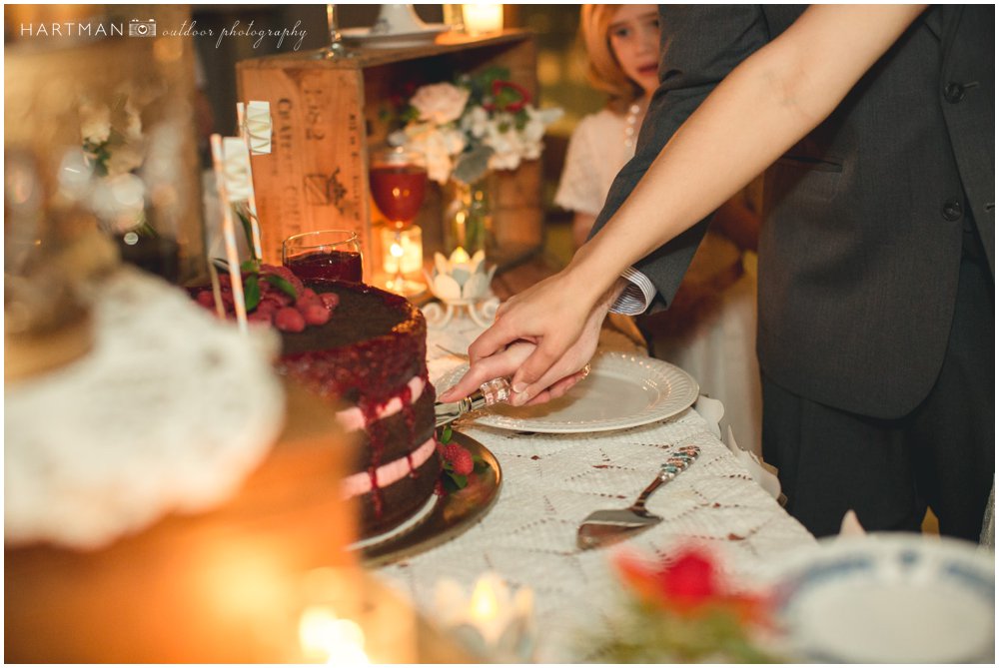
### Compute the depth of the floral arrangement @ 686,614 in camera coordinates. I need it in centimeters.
97.9

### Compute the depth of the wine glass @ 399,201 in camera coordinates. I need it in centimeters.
222.0

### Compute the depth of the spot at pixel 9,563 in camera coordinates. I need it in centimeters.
108.5

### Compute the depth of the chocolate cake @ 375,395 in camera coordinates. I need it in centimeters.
124.4

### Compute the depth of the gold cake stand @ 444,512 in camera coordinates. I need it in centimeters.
130.1

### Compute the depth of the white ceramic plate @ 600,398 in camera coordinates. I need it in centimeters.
161.1

